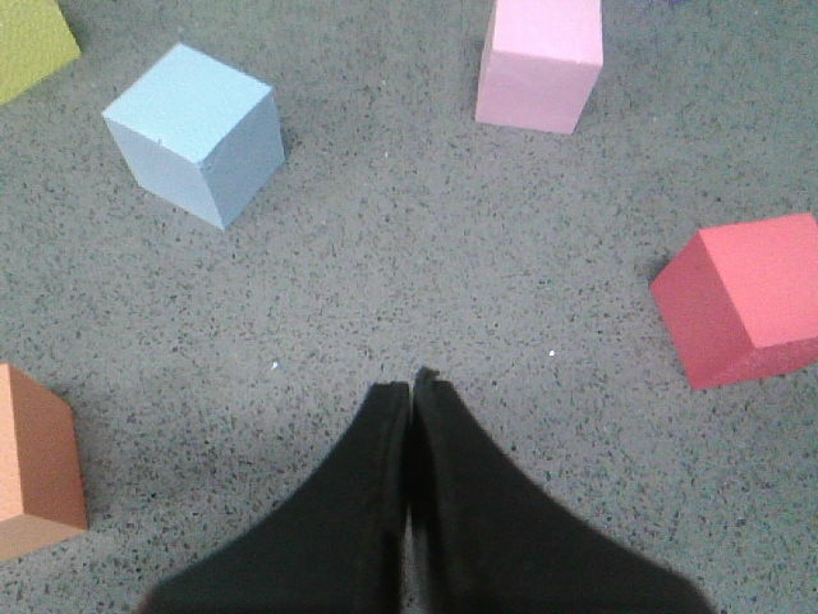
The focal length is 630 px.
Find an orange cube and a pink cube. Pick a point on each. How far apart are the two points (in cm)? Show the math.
Orange cube: at (41, 482), depth ≈ 24.2 cm
Pink cube: at (736, 294), depth ≈ 28.1 cm
Offset in the image plane ≈ 29.5 cm
Depth offset = 28.1 − 24.2 = 3.9 cm
Distance = √(offset in the image plane² + depth offset²) = √(29.5² + 3.9²) = 29.8 cm
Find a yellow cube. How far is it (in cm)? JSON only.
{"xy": [38, 45], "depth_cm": 37.6}
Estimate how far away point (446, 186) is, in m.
0.37
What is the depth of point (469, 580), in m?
0.06
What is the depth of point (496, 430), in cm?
30.6
